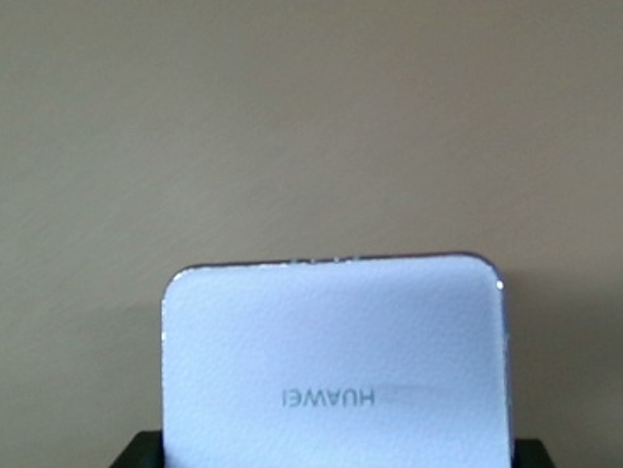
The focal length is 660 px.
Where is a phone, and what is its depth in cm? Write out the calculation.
Location: (339, 405)
Endpoints: (163, 444), (510, 439)
Size in the image = sqrt((510 - 163)**2 + (444 - 439)**2) = 347 px
Physical size ~ 7.3 cm
Depth = focal length * physical size / size in the image = 660 * 7.3 / 347 = 13.9 cm
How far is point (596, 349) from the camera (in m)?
0.20
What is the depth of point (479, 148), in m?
0.21
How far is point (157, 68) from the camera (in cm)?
21.2
